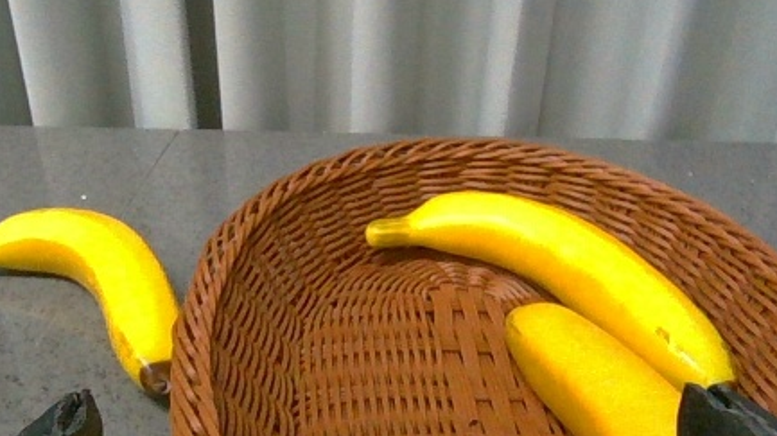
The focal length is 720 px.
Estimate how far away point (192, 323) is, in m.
0.279
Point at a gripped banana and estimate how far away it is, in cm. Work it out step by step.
Position in the image: (521, 235)
Edges: (421, 206), (725, 348)
Span in pixels = √((725 - 421)² + (348 - 206)²) = 336 px
Physical span ≈ 16.4 cm
Distance from the camera = focal length · physical span / span in pixels = 720 · 16.4 / 336 = 35.1 cm
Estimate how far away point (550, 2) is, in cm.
58.6
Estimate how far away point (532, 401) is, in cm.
31.0
